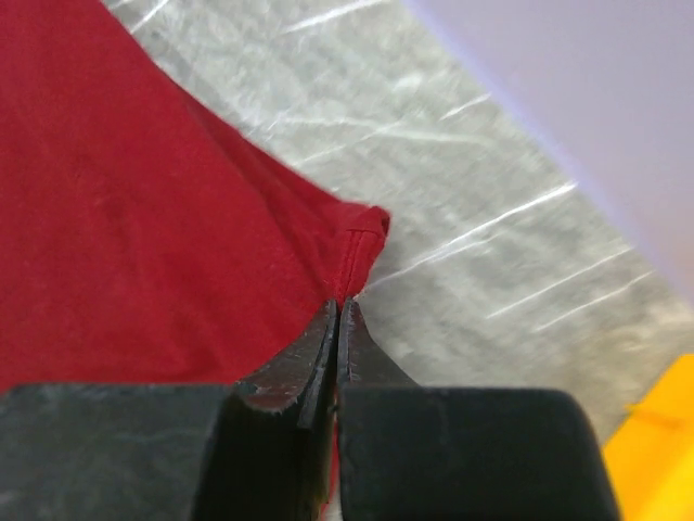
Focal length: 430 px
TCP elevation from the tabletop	6.9cm.
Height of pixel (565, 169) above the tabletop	0.0cm.
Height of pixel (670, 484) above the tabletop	5.9cm.
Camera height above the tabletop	21.9cm.
